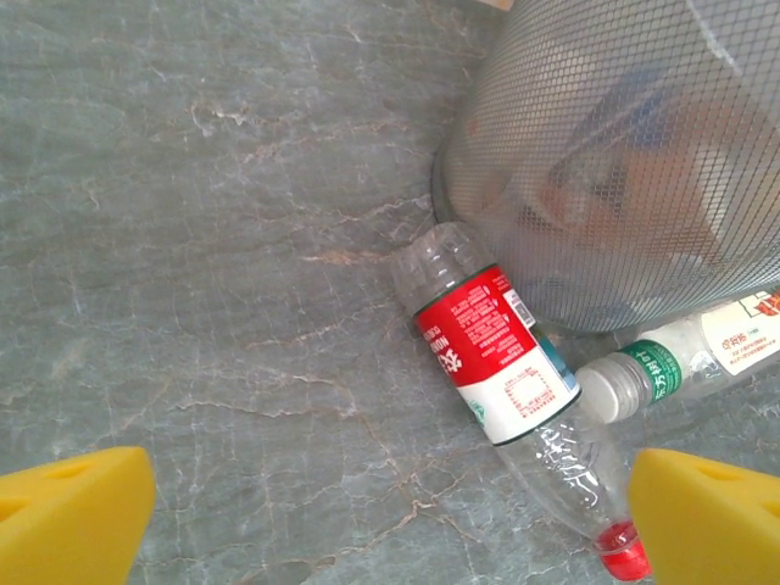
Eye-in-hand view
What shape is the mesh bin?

Round, like a cylinder

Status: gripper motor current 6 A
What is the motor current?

The gripper motor current is 6 A.

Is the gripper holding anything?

No, the gripper doesn't appear to be holding anything.

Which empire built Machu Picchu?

The Inca Empire

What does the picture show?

Two clear plastic bottles lie on a grey, veined surface beside a metal mesh bin, with yellow gripper fingers at the bottom edges.

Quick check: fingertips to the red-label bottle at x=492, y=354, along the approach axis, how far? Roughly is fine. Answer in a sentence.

Along the tool axis, the red-label bottle at x=492, y=354 sits beyond the tool tip by 16 cm.

